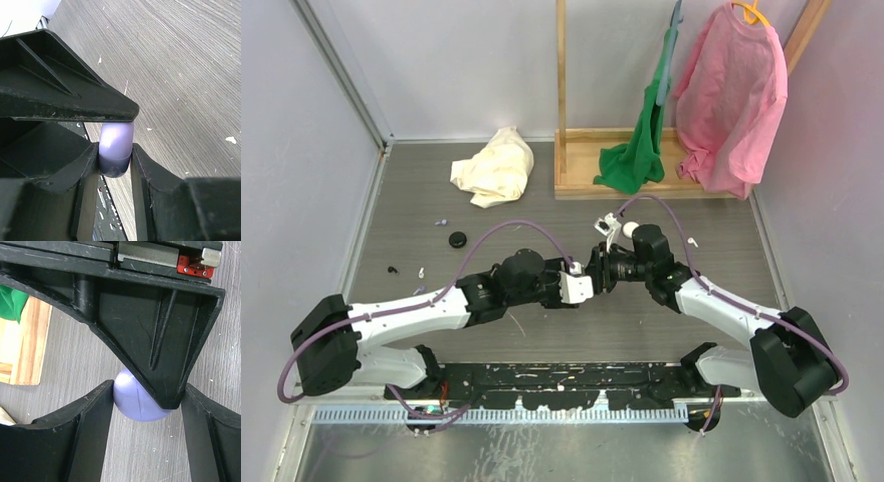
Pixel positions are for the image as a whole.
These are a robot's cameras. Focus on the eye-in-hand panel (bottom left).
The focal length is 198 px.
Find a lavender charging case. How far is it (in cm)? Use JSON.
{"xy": [136, 405], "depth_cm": 13.4}
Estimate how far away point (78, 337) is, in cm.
36.9
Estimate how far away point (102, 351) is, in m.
0.34
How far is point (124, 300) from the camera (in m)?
0.09
